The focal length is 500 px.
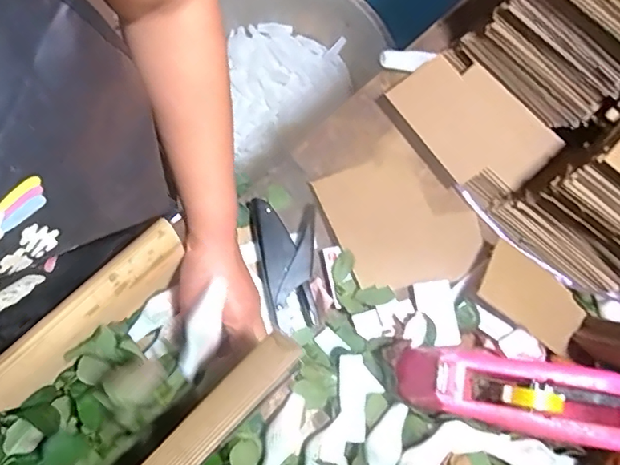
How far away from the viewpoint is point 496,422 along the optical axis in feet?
1.671

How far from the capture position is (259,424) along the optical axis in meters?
0.505

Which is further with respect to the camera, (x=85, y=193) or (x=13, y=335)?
(x=13, y=335)

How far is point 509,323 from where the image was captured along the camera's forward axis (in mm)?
575

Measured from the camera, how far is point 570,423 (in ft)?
1.608

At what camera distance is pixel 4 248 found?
0.245 m

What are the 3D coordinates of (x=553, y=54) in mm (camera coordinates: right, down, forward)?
(242, -180, 570)

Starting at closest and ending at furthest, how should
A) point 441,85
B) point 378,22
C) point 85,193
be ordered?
point 85,193
point 441,85
point 378,22

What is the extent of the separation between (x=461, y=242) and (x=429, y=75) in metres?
0.213

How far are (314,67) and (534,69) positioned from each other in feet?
2.562

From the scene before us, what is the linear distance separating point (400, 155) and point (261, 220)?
0.194m

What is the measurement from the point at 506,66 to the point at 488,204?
0.507 ft

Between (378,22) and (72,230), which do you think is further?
(378,22)

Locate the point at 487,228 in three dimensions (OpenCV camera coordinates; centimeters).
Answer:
(20.1, -0.3, 62.4)

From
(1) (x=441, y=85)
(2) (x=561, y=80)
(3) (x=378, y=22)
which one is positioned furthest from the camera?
(3) (x=378, y=22)

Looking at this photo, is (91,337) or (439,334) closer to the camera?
(91,337)

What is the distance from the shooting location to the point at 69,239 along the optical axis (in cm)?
29.8

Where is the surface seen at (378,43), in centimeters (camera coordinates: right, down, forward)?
(14.8, -43.8, 123.2)

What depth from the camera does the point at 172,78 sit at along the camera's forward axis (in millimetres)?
388

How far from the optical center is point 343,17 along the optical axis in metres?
1.252

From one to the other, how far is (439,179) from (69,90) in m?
0.478

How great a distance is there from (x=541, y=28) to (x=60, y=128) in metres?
0.502

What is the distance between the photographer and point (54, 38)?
219mm
